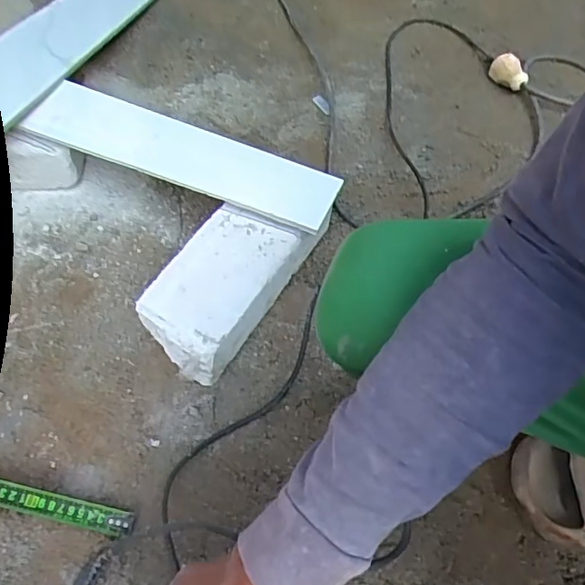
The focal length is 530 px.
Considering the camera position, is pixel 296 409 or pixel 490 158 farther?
pixel 490 158

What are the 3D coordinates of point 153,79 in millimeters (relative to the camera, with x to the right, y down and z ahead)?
(-236, -359, 892)

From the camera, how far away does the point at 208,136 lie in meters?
0.712

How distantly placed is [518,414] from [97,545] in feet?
1.385

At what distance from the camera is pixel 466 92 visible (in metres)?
0.947

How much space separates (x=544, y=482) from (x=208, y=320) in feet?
1.288

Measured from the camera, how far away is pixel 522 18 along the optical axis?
1.105 m

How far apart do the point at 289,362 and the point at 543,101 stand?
2.259 feet

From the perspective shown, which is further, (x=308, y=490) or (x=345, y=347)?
(x=345, y=347)

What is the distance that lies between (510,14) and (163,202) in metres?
0.869

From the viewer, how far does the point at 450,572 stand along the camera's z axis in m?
0.521

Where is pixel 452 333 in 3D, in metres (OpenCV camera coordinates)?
(0.082, 0.021, 0.271)

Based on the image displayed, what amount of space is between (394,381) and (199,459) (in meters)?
0.343

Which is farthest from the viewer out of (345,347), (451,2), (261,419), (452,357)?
(451,2)

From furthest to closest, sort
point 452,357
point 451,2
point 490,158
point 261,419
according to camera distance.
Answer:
point 451,2, point 490,158, point 261,419, point 452,357

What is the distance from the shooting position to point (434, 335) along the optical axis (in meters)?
0.278

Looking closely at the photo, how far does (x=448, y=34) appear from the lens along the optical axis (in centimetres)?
106.1

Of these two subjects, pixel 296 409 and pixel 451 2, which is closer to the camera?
pixel 296 409

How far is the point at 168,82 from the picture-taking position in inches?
35.28

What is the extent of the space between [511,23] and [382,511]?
1136 mm

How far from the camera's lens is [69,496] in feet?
1.733

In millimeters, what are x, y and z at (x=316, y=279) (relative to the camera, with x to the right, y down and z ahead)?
(32, -17, 699)

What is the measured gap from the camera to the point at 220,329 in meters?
0.564
